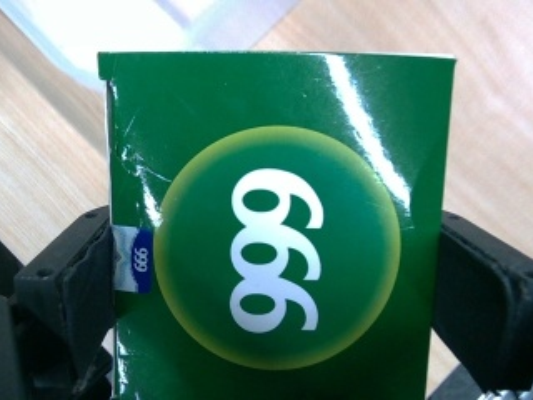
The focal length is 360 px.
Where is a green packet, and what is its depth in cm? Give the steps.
Position in the image: (278, 147)
Endpoints: (114, 226), (438, 226)
Size in pixels = 438 - 114 = 324 px
True size ≈ 7.0 cm
Distance from the camera = focal length · true size / size in pixels = 360 · 7.0 / 324 = 7.8 cm
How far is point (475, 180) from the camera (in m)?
0.259
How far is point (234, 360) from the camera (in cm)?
8.2
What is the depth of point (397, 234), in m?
0.077
